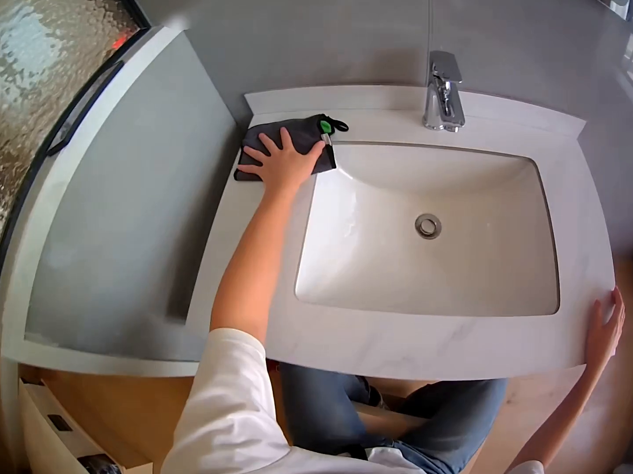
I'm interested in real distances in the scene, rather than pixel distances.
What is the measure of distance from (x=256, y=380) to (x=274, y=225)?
0.213 metres

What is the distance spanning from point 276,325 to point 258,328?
63 millimetres

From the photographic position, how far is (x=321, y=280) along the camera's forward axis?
0.421 m

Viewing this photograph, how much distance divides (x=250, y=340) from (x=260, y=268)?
10.5 cm

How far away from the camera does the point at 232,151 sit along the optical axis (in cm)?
53.3

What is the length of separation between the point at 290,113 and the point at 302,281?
34.8 centimetres

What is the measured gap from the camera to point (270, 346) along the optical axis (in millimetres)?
362

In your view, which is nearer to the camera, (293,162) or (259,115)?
(293,162)

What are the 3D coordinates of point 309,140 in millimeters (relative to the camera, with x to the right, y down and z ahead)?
(-13, -178, 478)

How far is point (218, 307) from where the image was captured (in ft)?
0.996

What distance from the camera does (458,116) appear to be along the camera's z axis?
0.320 metres

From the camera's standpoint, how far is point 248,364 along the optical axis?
24.8cm

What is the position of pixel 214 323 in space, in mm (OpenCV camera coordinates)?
(-120, 104, 293)

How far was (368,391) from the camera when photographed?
0.734m

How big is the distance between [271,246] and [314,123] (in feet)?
0.899

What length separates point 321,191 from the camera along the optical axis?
1.552 feet

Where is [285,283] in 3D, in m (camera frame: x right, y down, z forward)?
(-0.046, 0.069, 0.398)

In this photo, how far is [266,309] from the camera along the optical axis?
336 mm

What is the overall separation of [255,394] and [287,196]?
0.923ft
